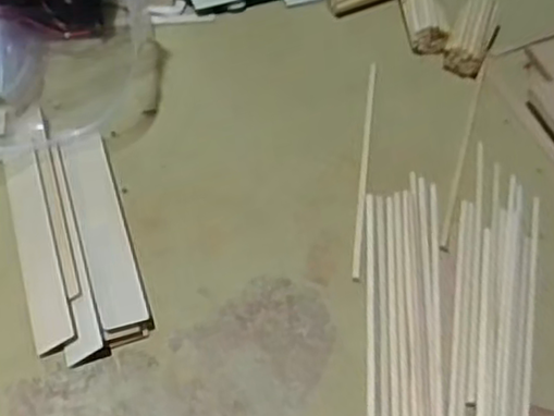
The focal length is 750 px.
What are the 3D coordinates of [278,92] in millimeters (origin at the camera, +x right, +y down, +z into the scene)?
(1, -85, 553)

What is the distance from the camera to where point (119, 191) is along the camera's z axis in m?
0.50

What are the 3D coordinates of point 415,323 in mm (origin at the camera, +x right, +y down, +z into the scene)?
(80, 67, 432)

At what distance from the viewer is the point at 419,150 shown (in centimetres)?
52.4

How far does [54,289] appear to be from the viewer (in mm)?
436

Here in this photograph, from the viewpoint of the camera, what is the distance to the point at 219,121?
1.764 feet

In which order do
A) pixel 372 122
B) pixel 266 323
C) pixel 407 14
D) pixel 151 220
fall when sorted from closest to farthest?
1. pixel 266 323
2. pixel 151 220
3. pixel 372 122
4. pixel 407 14

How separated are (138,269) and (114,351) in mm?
54

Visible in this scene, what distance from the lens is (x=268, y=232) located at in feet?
1.57

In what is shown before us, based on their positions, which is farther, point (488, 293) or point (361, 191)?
point (361, 191)

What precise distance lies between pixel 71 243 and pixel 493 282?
255mm

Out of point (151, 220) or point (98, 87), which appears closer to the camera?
point (151, 220)

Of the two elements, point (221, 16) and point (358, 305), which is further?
point (221, 16)

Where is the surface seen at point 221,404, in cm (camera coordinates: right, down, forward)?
(-3.0, 10.6, 40.3)

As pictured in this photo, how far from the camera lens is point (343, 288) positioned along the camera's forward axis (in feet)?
1.48

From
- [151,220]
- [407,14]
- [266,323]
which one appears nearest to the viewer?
[266,323]

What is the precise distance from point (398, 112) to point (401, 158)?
46 millimetres

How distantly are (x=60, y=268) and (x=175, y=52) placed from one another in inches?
8.59

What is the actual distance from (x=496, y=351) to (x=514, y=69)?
0.25 meters

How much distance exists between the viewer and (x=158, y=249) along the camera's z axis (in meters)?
0.47

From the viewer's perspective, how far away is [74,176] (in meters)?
0.49

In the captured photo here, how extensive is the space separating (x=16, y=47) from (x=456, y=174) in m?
0.32

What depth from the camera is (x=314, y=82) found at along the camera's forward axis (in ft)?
1.84
